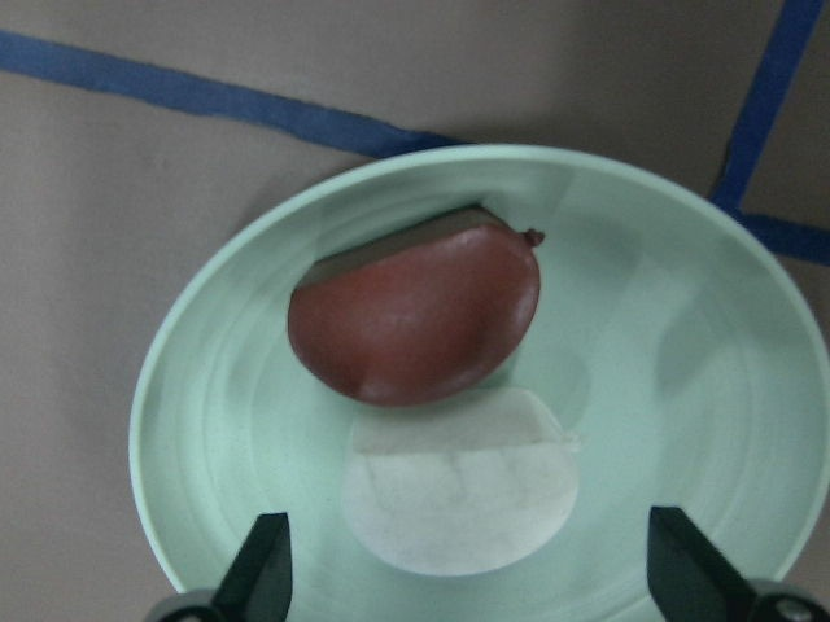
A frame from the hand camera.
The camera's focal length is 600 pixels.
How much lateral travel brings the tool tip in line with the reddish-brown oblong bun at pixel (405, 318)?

Estimate: 1.5 centimeters left.

